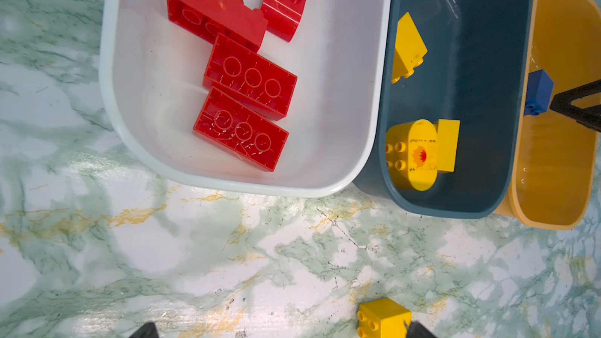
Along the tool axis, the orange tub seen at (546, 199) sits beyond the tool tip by 8.7in.
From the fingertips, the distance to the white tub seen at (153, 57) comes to 7.3in.
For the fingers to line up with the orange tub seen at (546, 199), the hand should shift 13.7in to the right.
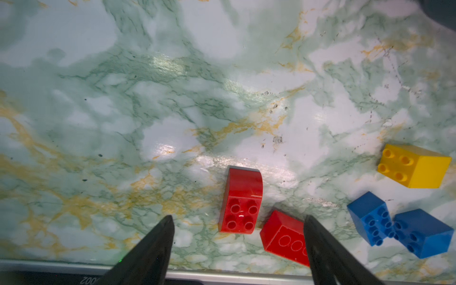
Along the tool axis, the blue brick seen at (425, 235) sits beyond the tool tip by 1.8in.
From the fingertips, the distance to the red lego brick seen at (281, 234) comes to 3.5in.
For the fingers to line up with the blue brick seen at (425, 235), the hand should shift 8.3in to the right.
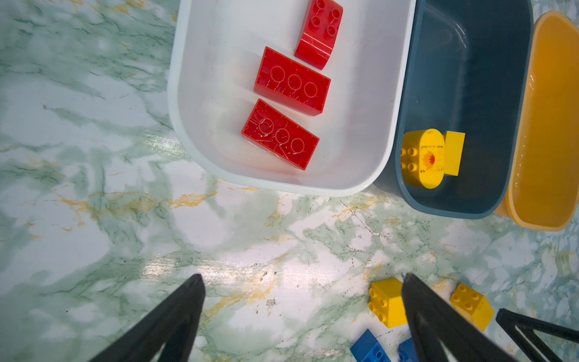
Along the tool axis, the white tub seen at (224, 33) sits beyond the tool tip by 5.9in.
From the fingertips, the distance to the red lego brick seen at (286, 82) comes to 5.9in.
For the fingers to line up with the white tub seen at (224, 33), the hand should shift 2.6in to the left.
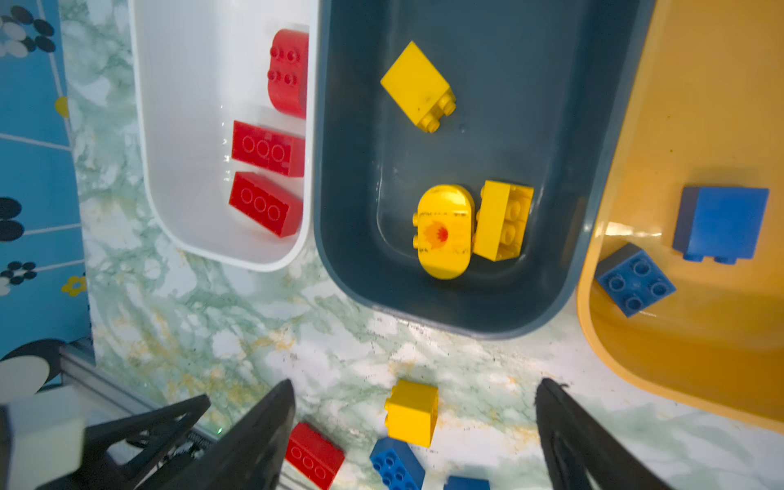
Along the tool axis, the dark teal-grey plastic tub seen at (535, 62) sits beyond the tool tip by 6.1in.
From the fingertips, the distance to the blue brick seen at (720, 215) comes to 7.9in.
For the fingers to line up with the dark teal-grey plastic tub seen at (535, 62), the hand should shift 3.4in to the right.
